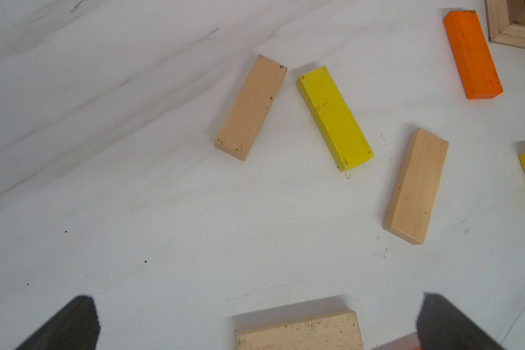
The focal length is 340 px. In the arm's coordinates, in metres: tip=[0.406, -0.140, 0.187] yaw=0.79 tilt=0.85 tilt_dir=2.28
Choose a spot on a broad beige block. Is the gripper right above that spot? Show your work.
Broad beige block: at (299, 347)
Going straight down, the gripper lands at: (239, 286)
Gap right in the image: about 0.042 m
Gap up in the image: about -0.037 m
Image right, in the arm's axes = (cos(yaw), sin(yaw)) = (cos(0.79), sin(0.79)) = (0.704, 0.710)
Image up, in the arm's axes = (-sin(yaw), cos(yaw)) = (-0.710, 0.704)
Move = gap right * image right + gap up * image up = 0.042 * (0.704, 0.710) + (-0.037) * (-0.710, 0.704) = (0.056, 0.004) m
New position = tip + move = (0.406, -0.140) + (0.056, 0.004) = (0.462, -0.136) m
Distance to move = sqrt(0.056^2 + 0.004^2) = 0.056 m
Lined up (within 0.02 m)? 0.056 >= 0.02, so no
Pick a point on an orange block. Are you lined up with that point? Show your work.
Orange block: at (463, 25)
Going straight down, the gripper lands at: (239, 286)
Gap right in the image: about 0.220 m
Gap up in the image: about 0.224 m
Image right, in the arm's axes = (cos(yaw), sin(yaw)) = (cos(0.79), sin(0.79)) = (0.704, 0.710)
Image up, in the arm's axes = (-sin(yaw), cos(yaw)) = (-0.710, 0.704)
Move = gap right * image right + gap up * image up = 0.220 * (0.704, 0.710) + 0.224 * (-0.710, 0.704) = (-0.004, 0.314) m
New position = tip + move = (0.406, -0.140) + (-0.004, 0.314) = (0.402, 0.174) m
Distance to move = sqrt((-0.004)^2 + 0.314^2) = 0.314 m
Lined up (within 0.02 m)? 0.314 >= 0.02, so no
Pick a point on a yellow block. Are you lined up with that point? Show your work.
Yellow block: at (346, 142)
Going straight down, the gripper lands at: (239, 286)
Gap right in the image: about 0.088 m
Gap up in the image: about 0.104 m
Image right, in the arm's axes = (cos(yaw), sin(yaw)) = (cos(0.79), sin(0.79)) = (0.704, 0.710)
Image up, in the arm's axes = (-sin(yaw), cos(yaw)) = (-0.710, 0.704)
Move = gap right * image right + gap up * image up = 0.088 * (0.704, 0.710) + 0.104 * (-0.710, 0.704) = (-0.012, 0.136) m
New position = tip + move = (0.406, -0.140) + (-0.012, 0.136) = (0.394, -0.004) m
Distance to move = sqrt((-0.012)^2 + 0.136^2) = 0.137 m
Lined up (within 0.02 m)? 0.137 >= 0.02, so no
